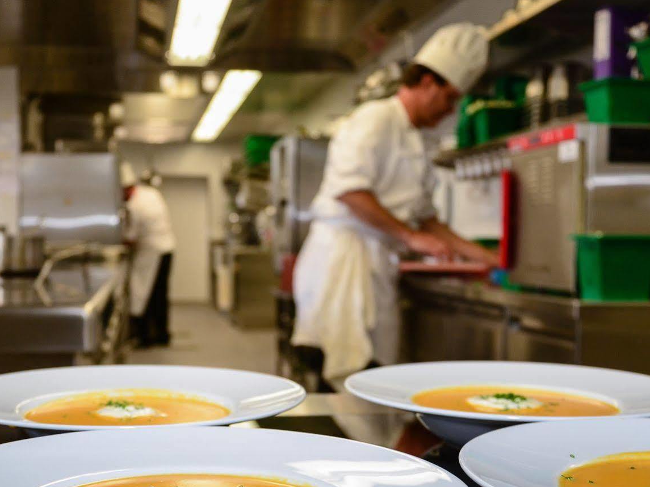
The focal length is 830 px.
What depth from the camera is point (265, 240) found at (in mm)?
10929

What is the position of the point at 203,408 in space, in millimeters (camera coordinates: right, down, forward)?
(-147, 200, 992)

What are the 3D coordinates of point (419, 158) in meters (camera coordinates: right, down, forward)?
(0.37, -0.33, 3.37)

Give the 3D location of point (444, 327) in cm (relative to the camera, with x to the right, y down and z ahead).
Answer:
(53, 38, 381)

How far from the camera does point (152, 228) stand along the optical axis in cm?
872

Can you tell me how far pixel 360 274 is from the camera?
11.0 feet

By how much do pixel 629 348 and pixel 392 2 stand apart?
2.69 meters

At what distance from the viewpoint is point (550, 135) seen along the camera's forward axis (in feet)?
9.70

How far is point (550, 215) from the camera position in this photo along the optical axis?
9.53ft

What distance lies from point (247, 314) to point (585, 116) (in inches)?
282

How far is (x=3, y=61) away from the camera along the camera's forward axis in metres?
7.28

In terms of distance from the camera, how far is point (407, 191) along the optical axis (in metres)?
3.35

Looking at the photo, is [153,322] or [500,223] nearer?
[500,223]

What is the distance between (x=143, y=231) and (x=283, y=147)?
3.22 m

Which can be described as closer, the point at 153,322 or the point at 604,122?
the point at 604,122

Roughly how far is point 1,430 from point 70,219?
20.8ft

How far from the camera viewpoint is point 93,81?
7830 mm

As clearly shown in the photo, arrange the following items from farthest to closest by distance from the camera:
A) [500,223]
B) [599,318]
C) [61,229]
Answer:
[61,229], [500,223], [599,318]

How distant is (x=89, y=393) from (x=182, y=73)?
679 centimetres

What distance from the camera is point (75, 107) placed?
30.5 feet

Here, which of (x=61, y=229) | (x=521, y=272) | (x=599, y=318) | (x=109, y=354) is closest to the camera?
(x=599, y=318)

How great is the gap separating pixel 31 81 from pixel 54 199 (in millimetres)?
1758
